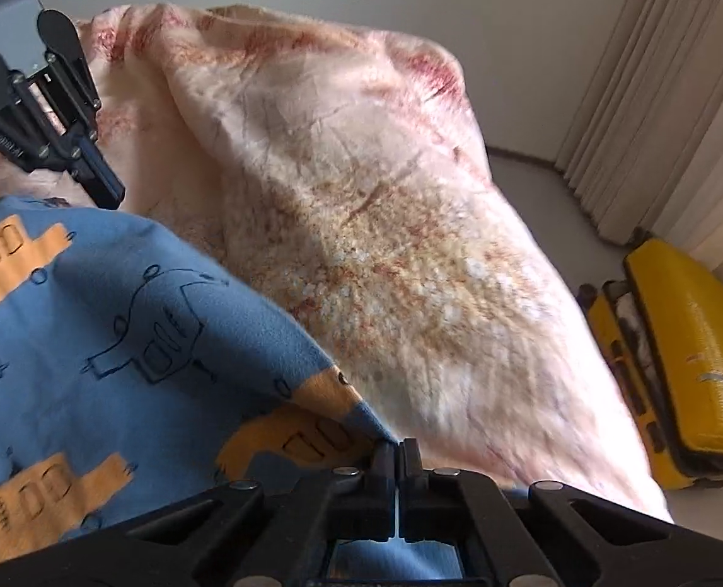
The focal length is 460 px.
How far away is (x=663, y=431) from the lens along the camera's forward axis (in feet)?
2.792

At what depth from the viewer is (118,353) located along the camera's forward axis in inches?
8.21

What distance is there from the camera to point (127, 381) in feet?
0.658

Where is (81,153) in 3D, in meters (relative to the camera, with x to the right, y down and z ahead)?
(-0.213, -0.110, 0.303)

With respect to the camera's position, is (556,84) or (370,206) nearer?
(370,206)

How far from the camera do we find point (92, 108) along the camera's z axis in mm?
310

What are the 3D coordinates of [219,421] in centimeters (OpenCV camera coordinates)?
(-6.2, 5.4, 19.1)

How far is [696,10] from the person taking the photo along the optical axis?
113.6cm

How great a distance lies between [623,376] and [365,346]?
1052 mm

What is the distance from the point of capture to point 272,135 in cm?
31.6

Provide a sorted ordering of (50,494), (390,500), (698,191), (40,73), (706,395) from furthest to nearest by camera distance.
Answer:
(698,191), (706,395), (40,73), (50,494), (390,500)

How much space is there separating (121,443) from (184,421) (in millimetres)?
31

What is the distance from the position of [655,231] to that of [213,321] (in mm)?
1649

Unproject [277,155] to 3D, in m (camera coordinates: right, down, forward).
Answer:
(-0.056, -0.092, 0.303)

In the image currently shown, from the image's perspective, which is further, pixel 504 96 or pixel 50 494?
pixel 504 96

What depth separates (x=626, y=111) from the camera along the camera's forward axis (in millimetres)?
1544

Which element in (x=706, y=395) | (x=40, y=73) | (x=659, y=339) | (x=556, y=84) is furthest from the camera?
(x=556, y=84)

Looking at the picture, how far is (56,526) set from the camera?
151mm

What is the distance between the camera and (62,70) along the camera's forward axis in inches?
10.48

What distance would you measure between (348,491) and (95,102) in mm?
363

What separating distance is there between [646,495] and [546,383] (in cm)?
8.4

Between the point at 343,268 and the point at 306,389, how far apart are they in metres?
0.089
